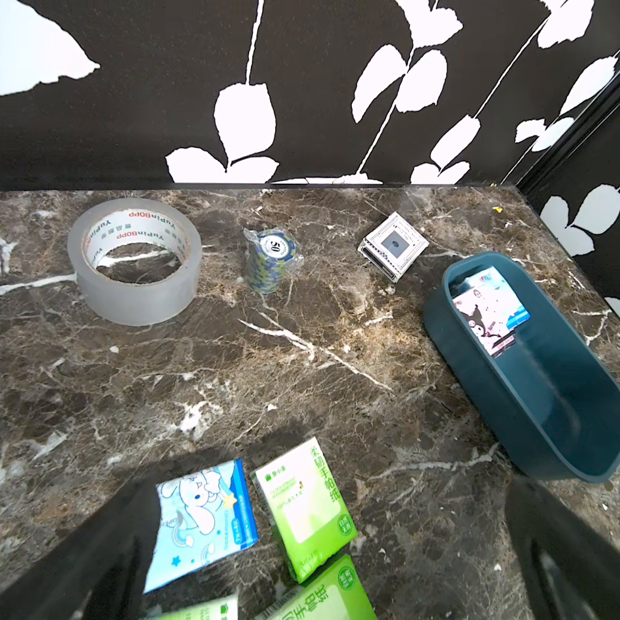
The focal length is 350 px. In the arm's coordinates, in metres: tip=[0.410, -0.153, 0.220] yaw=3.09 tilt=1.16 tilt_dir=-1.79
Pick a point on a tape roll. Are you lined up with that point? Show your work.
Tape roll: at (118, 222)
Spot straight below the gripper: (240, 550)
Offset right in the picture ≈ -0.149 m
Offset up in the picture ≈ 0.224 m
Picture right, in the arm's axes = (cos(yaw), sin(yaw)) = (cos(3.09), sin(3.09)) = (-0.999, 0.052)
Picture up, in the arm's axes = (-sin(yaw), cos(yaw)) = (-0.052, -0.999)
Move = offset right × picture right + offset up × picture up = -0.149 × (-0.999, 0.052) + 0.224 × (-0.052, -0.999) = (0.137, -0.232) m
Target = tip + move = (0.410, -0.153) + (0.137, -0.232) = (0.547, -0.385) m
Distance to move = √(0.137² + (-0.232)²) = 0.269 m
Lined up (within 0.02 m)? 0.269 ≥ 0.02, so no
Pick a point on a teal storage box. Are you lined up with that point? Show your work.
Teal storage box: at (545, 394)
Spot straight below the gripper: (240, 550)
Offset right in the picture ≈ 0.364 m
Offset up in the picture ≈ 0.168 m
Picture right, in the arm's axes = (cos(yaw), sin(yaw)) = (cos(3.09), sin(3.09)) = (-0.999, 0.052)
Picture up, in the arm's axes = (-sin(yaw), cos(yaw)) = (-0.052, -0.999)
Move = offset right × picture right + offset up × picture up = 0.364 × (-0.999, 0.052) + 0.168 × (-0.052, -0.999) = (-0.372, -0.149) m
Target = tip + move = (0.410, -0.153) + (-0.372, -0.149) = (0.038, -0.302) m
Distance to move = √((-0.372)² + (-0.149)²) = 0.401 m
Lined up (within 0.02 m)? 0.401 ≥ 0.02, so no
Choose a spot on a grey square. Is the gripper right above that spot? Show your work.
Grey square: at (394, 242)
Spot straight below the gripper: (240, 550)
Offset right in the picture ≈ 0.145 m
Offset up in the picture ≈ 0.325 m
Picture right, in the arm's axes = (cos(yaw), sin(yaw)) = (cos(3.09), sin(3.09)) = (-0.999, 0.052)
Picture up, in the arm's axes = (-sin(yaw), cos(yaw)) = (-0.052, -0.999)
Move = offset right × picture right + offset up × picture up = 0.145 × (-0.999, 0.052) + 0.325 × (-0.052, -0.999) = (-0.162, -0.317) m
Target = tip + move = (0.410, -0.153) + (-0.162, -0.317) = (0.248, -0.470) m
Distance to move = √((-0.162)² + (-0.317)²) = 0.356 m
Lined up (within 0.02 m)? 0.356 ≥ 0.02, so no
